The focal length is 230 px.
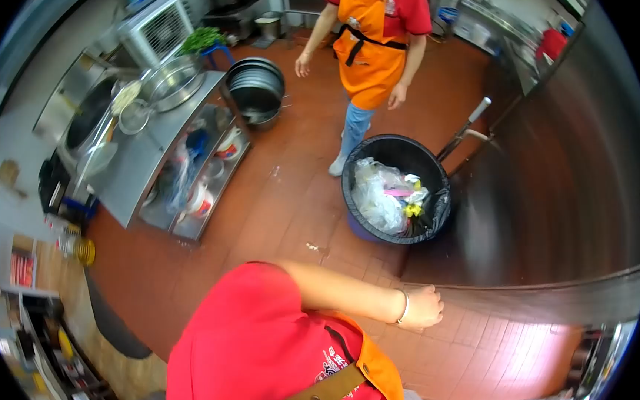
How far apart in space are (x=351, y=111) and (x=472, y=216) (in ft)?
2.683

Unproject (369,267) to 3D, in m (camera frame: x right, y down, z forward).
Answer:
(0.316, 0.426, 1.380)

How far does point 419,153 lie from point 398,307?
2.987 feet

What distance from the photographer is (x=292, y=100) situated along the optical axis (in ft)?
5.754

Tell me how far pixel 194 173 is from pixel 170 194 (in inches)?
7.50

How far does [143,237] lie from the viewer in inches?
54.98

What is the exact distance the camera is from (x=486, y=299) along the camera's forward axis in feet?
3.077

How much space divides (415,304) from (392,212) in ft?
2.447

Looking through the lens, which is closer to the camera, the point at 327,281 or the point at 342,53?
the point at 327,281

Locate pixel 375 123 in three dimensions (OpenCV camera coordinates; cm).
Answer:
(40.9, -55.5, 155.9)

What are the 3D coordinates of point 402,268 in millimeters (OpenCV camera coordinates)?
(524, 428, 1323)

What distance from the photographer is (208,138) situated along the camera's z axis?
1.282m

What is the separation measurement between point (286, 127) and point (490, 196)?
1.474 metres

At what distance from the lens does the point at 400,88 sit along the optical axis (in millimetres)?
867

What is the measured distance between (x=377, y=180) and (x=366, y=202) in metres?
0.124

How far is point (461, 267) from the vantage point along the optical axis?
0.973 meters

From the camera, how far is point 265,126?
65.48 inches

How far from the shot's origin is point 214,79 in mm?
1060

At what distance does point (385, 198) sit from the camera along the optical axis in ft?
3.577
